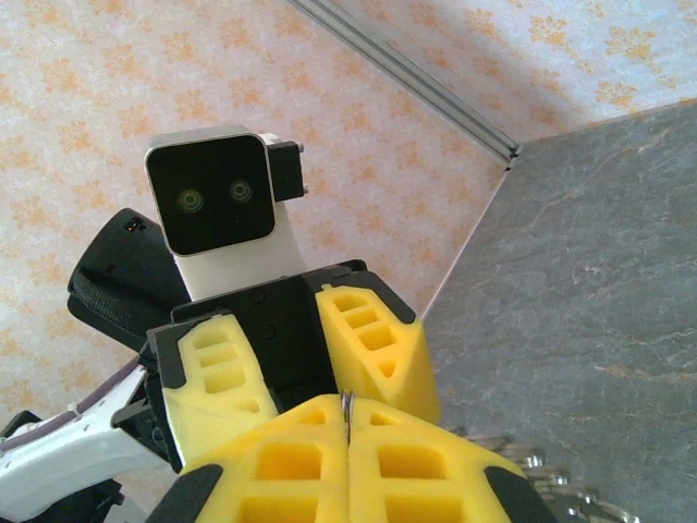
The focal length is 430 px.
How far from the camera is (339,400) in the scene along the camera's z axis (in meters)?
0.09

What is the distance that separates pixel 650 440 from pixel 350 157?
0.60 metres

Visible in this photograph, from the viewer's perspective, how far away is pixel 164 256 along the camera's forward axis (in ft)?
0.79

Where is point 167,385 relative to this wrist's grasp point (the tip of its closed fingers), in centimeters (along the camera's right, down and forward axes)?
(-5.0, -0.1, 2.0)

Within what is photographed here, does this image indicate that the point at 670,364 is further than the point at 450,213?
No

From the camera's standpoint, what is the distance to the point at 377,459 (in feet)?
0.22

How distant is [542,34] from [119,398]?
592 millimetres

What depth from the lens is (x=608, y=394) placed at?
383 millimetres

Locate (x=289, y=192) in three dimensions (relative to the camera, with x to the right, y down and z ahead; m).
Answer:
(-0.026, -0.027, 0.175)

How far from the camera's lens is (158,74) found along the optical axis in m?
0.69

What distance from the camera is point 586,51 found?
507mm

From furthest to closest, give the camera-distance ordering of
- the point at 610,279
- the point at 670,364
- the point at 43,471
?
the point at 610,279 > the point at 670,364 > the point at 43,471

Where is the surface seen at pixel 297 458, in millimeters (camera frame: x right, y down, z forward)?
(-9, 34, 72)

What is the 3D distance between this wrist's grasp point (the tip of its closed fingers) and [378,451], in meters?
0.03

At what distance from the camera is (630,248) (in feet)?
1.46

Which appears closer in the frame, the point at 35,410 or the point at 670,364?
the point at 670,364

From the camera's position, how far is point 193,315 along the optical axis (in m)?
0.16

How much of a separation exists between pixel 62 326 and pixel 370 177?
0.59 meters

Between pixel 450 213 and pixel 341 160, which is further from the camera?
pixel 450 213

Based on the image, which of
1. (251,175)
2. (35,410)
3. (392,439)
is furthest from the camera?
(35,410)

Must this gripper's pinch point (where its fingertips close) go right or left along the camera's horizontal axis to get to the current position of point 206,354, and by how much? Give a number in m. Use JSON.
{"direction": "left", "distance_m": 0.044}

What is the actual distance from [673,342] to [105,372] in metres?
0.81

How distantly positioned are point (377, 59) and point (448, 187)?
26.8 centimetres

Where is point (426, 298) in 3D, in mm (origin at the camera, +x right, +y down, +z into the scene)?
(146, 80, 849)

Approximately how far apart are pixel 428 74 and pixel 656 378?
0.60 metres

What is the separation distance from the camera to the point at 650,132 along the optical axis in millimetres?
505

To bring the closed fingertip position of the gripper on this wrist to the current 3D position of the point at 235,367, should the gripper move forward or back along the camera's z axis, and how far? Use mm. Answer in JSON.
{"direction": "forward", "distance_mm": 25}
